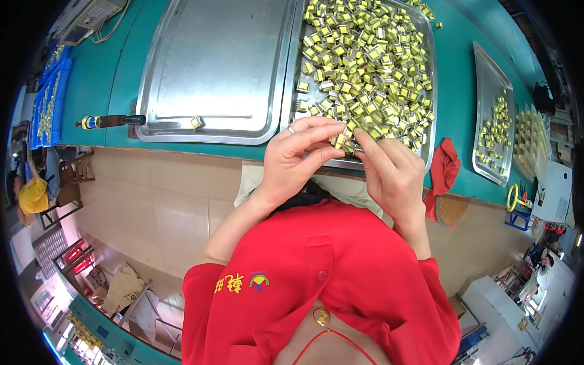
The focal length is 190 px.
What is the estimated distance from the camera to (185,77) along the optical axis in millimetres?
272

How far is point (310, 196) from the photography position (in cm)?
37.9

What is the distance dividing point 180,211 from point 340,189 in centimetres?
109.4

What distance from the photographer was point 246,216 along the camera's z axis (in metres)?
0.27

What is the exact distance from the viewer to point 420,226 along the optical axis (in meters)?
0.23

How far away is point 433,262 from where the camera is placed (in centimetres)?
26.3

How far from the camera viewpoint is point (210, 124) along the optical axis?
0.998 feet

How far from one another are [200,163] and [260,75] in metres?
0.87

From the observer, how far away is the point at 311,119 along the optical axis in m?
0.22

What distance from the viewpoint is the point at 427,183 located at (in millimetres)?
331

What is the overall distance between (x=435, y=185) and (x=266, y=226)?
0.35 meters

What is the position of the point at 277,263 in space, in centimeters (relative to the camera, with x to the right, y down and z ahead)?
(-1.7, 8.9, 19.6)

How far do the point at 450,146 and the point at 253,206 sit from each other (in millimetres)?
409

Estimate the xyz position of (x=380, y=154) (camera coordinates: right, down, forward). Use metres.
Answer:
(0.098, -0.032, 0.195)

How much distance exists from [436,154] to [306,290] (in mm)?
361

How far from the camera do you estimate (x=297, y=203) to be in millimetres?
356

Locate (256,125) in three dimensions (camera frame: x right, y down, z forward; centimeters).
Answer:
(-5.9, -9.5, 30.0)
